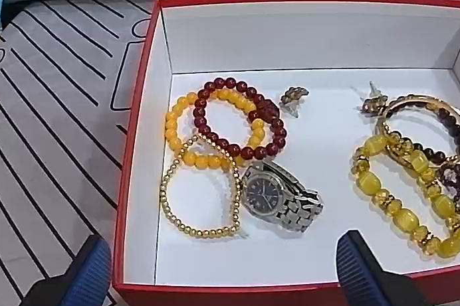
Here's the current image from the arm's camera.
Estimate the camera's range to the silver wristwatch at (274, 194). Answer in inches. Somewhere near 8.2 inches.
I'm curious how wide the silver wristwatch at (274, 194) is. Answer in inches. Approximately 1.1 inches.
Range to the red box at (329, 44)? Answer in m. It's about 0.271 metres away.
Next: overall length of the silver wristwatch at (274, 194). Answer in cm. It's 4.4 centimetres long.
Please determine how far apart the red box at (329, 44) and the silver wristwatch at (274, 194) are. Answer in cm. They're about 12.1 centimetres apart.
